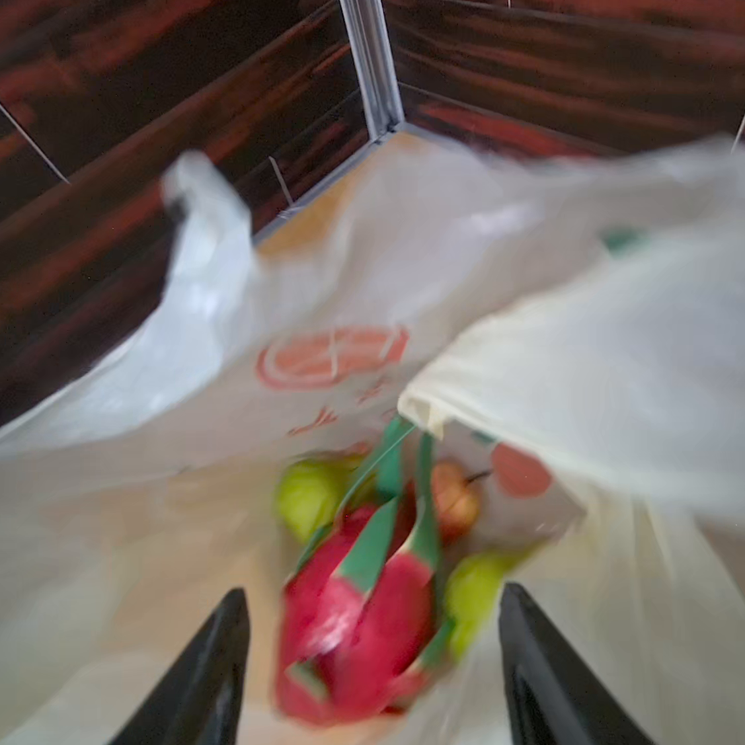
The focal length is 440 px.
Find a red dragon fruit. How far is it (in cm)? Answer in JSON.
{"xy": [361, 634], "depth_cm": 24.0}
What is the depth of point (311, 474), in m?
0.323
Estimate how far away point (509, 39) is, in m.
0.461
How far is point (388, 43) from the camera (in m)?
0.610
